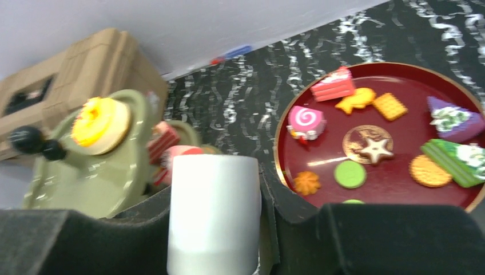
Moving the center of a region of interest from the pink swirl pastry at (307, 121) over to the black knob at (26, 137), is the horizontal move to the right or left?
Left.

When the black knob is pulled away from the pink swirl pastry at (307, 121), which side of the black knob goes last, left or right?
Right.

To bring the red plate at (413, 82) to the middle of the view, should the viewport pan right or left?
Right.

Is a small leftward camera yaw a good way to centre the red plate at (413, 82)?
No.

